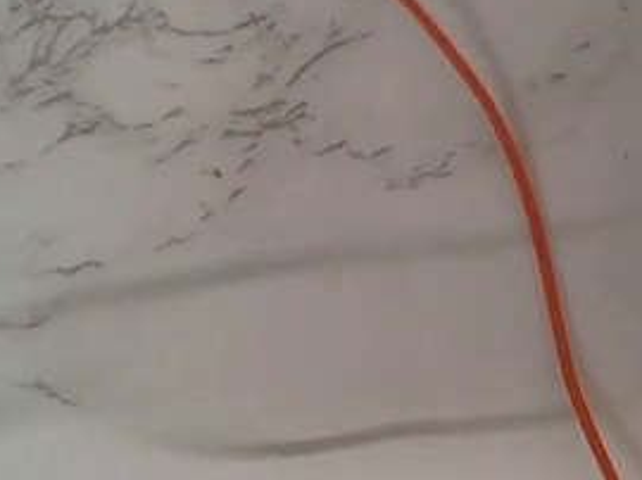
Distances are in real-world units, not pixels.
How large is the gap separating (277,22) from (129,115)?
0.029m

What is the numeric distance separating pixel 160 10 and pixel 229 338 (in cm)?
5.5

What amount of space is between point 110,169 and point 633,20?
0.286 feet

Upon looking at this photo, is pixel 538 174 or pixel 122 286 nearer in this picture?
pixel 538 174

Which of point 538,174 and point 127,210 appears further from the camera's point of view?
point 127,210

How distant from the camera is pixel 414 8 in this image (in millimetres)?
144

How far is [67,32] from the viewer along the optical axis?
16.3 cm

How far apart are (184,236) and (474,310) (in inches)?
1.92

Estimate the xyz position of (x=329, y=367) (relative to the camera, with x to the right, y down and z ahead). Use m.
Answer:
(0.002, 0.020, 0.148)

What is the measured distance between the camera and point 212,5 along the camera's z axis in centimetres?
15.5

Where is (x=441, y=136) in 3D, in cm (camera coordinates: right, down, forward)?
(1.8, -1.6, 14.2)

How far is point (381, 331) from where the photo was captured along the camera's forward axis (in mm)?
145

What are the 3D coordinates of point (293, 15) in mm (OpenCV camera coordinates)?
(-4, -36, 150)

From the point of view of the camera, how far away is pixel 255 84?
0.152 meters

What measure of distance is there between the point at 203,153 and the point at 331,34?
2.8 centimetres

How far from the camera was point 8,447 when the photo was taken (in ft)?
0.547

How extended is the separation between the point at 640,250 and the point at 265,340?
6.0 cm

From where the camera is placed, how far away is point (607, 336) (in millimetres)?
134

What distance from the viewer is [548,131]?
137 mm

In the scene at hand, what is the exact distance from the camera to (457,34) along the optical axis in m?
0.141

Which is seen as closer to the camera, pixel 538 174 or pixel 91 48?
pixel 538 174
